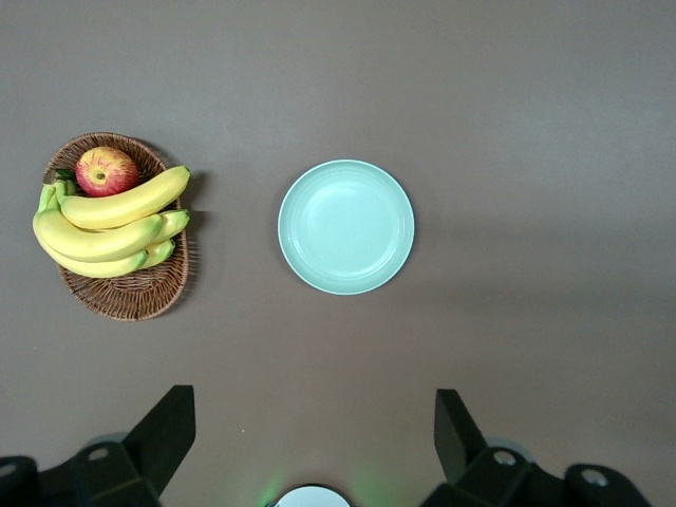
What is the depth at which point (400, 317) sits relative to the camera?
650mm

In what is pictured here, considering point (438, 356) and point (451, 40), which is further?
point (438, 356)

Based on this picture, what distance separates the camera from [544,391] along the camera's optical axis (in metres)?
0.671

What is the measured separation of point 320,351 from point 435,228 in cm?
26.8

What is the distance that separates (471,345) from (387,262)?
198 millimetres

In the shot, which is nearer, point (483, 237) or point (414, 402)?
point (483, 237)

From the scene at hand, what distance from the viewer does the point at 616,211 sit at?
607 millimetres

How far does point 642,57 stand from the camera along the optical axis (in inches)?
22.13

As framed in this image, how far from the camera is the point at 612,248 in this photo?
2.032 ft

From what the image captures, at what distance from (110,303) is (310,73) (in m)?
0.462

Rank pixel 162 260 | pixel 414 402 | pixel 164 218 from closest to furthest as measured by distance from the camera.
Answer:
pixel 164 218 → pixel 162 260 → pixel 414 402

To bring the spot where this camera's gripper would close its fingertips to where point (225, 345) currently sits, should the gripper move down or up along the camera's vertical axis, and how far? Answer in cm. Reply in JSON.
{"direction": "down", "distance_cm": 8.1}

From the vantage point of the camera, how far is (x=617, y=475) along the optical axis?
97 mm

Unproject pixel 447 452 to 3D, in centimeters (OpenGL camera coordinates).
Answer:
(3.5, -6.4, -13.4)

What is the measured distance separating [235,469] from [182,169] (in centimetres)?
52.1

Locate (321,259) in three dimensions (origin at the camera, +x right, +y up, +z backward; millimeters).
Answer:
(-30, -2, -628)

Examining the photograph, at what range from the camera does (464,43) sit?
564mm

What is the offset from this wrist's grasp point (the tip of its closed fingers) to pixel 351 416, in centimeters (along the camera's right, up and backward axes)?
(2.7, -20.6, -52.5)

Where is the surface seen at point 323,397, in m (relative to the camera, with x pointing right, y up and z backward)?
(-0.029, -0.233, -0.683)

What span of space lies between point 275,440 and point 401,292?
341 mm

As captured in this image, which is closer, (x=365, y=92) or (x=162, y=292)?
(x=365, y=92)

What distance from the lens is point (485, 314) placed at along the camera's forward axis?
2.117 feet

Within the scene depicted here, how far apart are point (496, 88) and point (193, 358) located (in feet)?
2.050

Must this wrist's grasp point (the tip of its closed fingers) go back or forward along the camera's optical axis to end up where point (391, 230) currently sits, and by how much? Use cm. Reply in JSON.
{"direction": "forward", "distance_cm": 45.2}

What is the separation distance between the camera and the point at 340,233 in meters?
0.621

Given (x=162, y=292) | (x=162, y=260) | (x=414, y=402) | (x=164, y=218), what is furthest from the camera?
(x=414, y=402)

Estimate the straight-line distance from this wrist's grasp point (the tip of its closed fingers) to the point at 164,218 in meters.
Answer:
0.473
